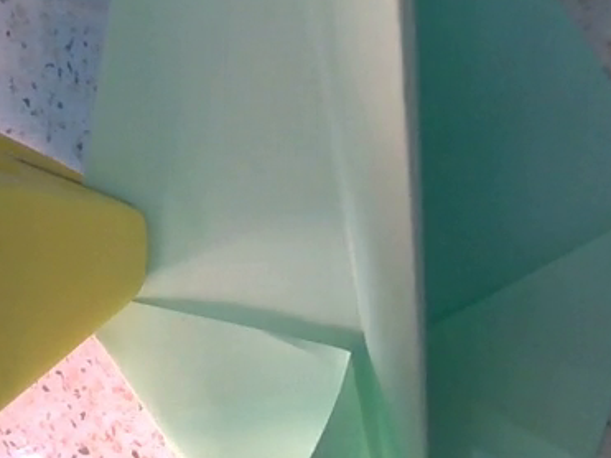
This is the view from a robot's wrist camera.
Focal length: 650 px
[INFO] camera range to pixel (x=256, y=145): 11.6cm
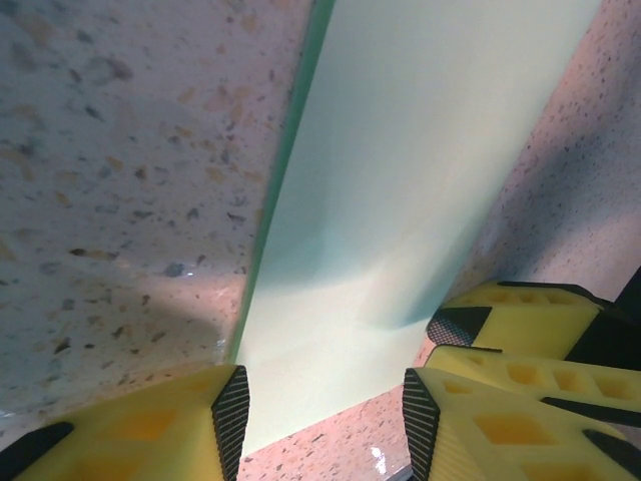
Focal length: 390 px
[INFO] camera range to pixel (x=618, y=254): 33.9cm
